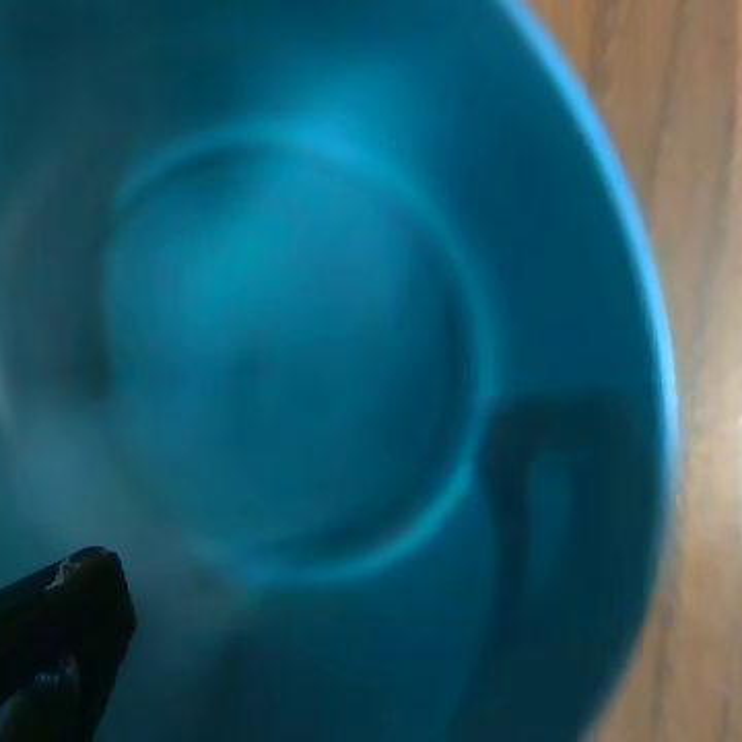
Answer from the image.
**Robot, how far are your fingertips from the blue cup (cm)?**
8.8 cm

